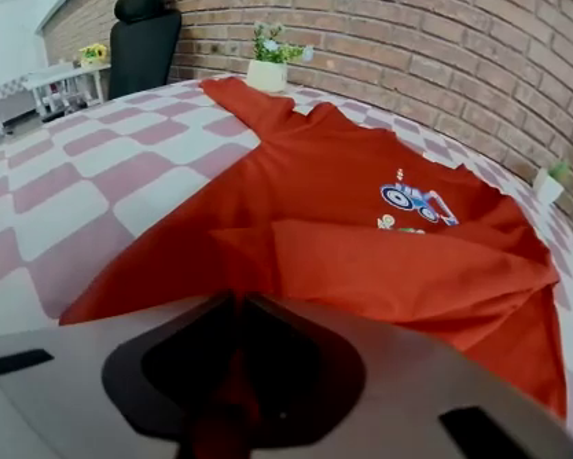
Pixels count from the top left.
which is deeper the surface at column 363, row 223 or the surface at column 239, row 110 surface at column 239, row 110
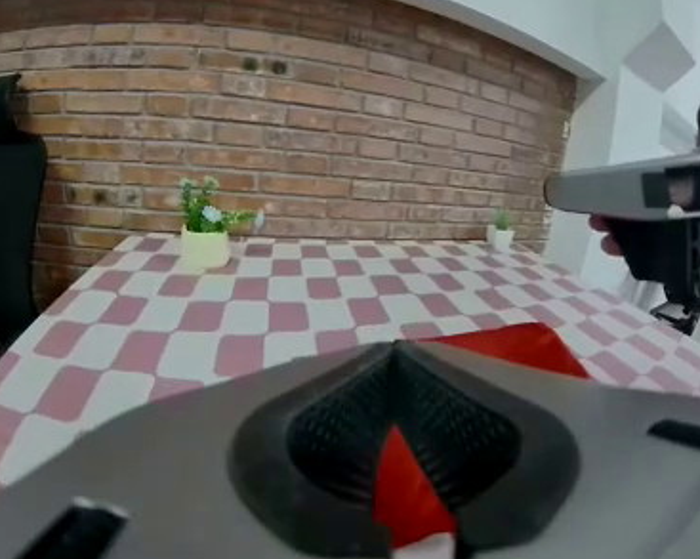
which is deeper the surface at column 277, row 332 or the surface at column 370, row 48 surface at column 370, row 48
